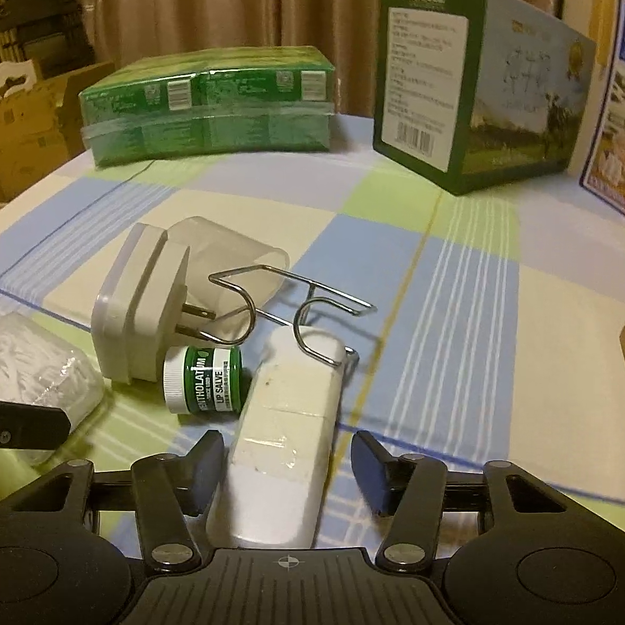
Which vertical direction in the frame gets the white plug-in night light over to the long white bar? -> Down
With the long white bar as the reference, is the white plug-in night light to its left or right in the image? -> Left
which way should the green-and-white lip salve jar move sideways to be horizontally centered in the image? one word please. -> Right
With an aperture of 13 millimetres, is the gripper too narrow for the green-and-white lip salve jar? (Y/N) -> Y
